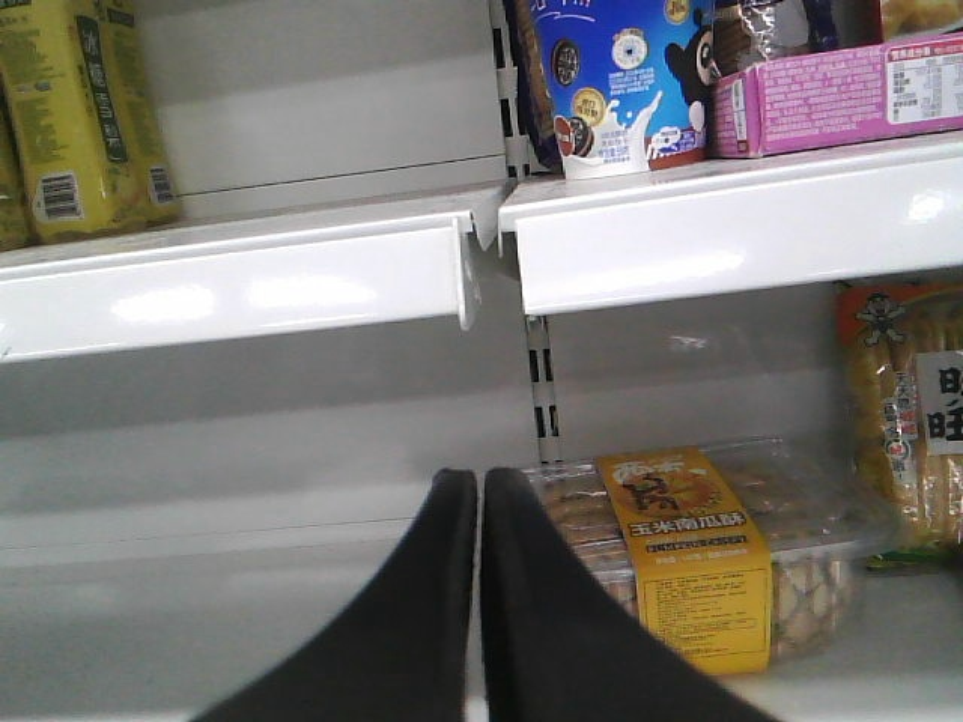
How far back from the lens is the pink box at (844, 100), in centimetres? 27.9 centimetres
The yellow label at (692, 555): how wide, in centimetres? 7.2 centimetres
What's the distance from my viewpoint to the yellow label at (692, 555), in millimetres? 397 millimetres
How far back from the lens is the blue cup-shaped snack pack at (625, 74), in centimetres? 31.7 centimetres
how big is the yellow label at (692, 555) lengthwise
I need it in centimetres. 14.7 centimetres
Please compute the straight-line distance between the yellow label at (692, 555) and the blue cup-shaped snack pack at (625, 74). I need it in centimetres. 24.7 centimetres
